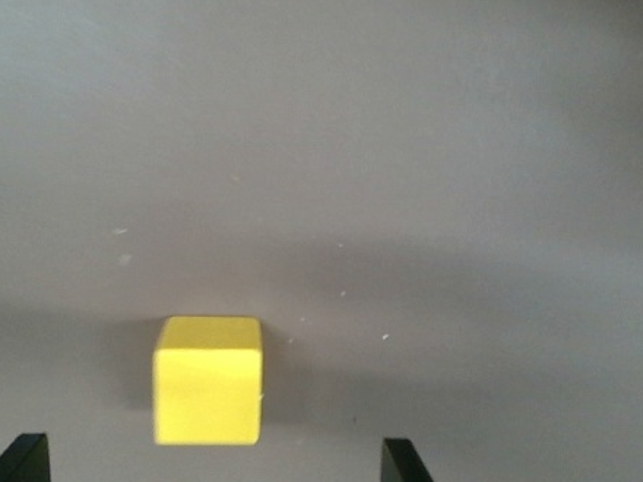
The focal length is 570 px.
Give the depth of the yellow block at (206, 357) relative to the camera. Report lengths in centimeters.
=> 26.3 centimeters
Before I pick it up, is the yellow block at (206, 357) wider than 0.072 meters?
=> no
